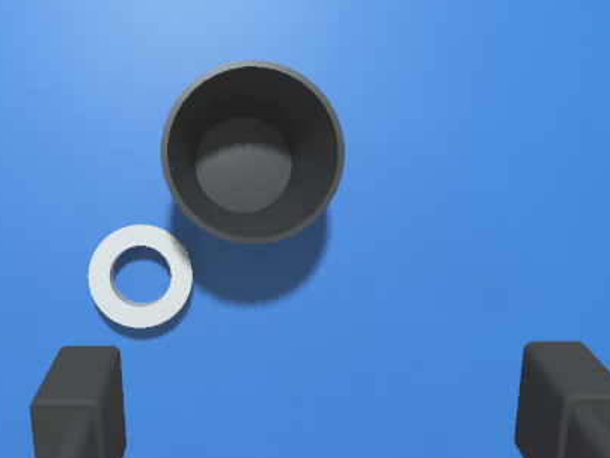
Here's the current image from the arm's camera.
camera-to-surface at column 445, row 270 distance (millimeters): 433
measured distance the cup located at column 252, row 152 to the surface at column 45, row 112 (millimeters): 113
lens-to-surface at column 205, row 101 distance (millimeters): 363
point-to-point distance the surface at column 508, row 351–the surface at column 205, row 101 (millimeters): 221
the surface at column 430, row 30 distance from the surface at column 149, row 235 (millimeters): 193
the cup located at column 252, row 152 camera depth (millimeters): 413
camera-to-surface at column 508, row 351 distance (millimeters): 438
